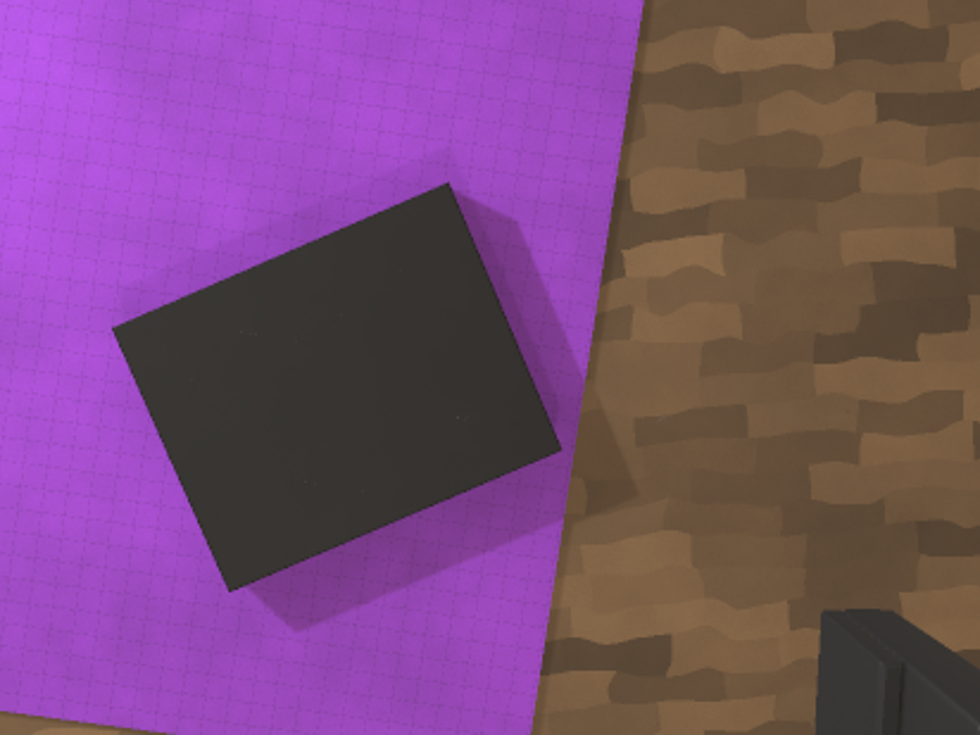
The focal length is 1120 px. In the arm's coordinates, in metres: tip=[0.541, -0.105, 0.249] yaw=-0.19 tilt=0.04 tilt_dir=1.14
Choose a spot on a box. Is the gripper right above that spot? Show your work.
Box: at (338, 388)
Spot straight below the gripper: (335, 381)
Error right in the picture ≈ 0.002 m
Error up in the picture ≈ -0.003 m
Picture right, in the arm's axes = (cos(yaw), sin(yaw)) = (cos(-0.19), sin(-0.19)) = (0.982, -0.189)
Picture up, in the arm's axes = (-sin(yaw), cos(yaw)) = (0.189, 0.982)
Move = error right × picture right + error up × picture up = 0.002 × (0.982, -0.189) + (-0.003) × (0.189, 0.982) = (0.001, -0.003) m
New position = tip + move = (0.541, -0.105) + (0.001, -0.003) = (0.542, -0.108) m
Distance to move = √(0.001² + (-0.003)²) = 0.003 m
Lined up (within 0.02 m)? 0.003 < 0.02, so yes
